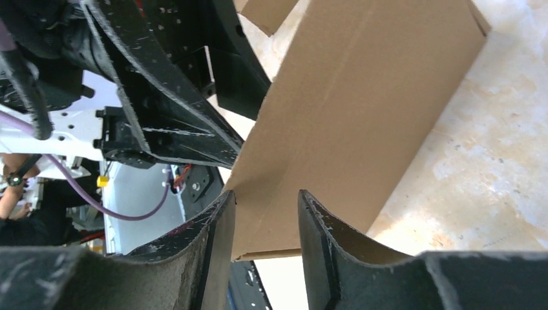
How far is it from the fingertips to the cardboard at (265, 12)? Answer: Approx. 288 mm
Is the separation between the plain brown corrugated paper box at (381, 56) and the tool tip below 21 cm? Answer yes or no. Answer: Yes
